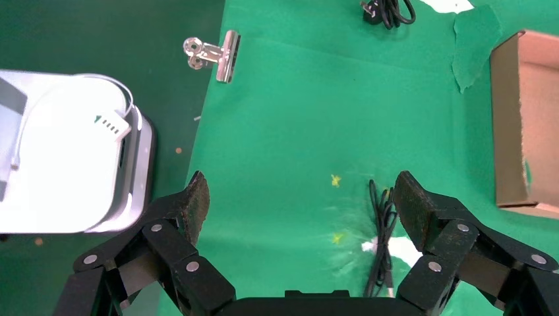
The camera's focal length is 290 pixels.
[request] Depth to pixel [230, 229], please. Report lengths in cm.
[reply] about 34.0 cm
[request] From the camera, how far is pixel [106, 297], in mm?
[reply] about 80 mm
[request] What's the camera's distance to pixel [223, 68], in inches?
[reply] about 14.2 in
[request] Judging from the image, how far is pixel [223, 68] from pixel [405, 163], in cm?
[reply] about 27.5 cm
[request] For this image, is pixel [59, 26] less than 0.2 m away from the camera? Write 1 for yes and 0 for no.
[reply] 0
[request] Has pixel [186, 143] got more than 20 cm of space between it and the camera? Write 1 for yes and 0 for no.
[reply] 1
